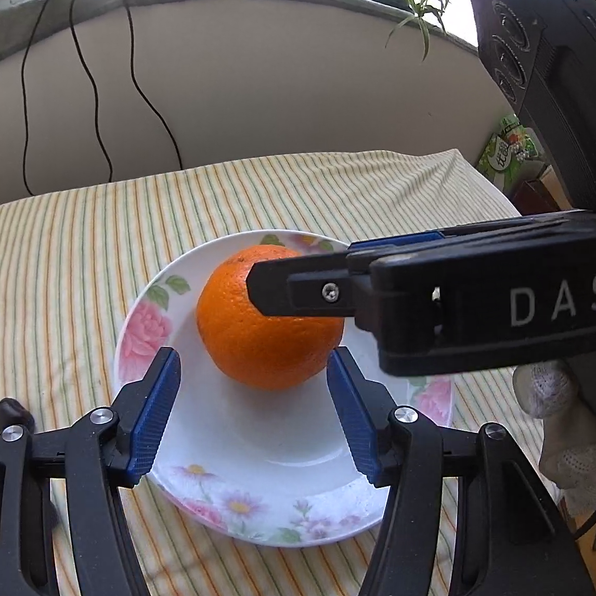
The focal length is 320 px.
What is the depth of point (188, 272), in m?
0.184
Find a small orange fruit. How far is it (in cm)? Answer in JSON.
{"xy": [270, 353], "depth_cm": 13.3}
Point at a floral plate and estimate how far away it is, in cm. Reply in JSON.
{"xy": [261, 466], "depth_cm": 13.6}
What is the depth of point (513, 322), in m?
0.043
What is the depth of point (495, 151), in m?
0.613
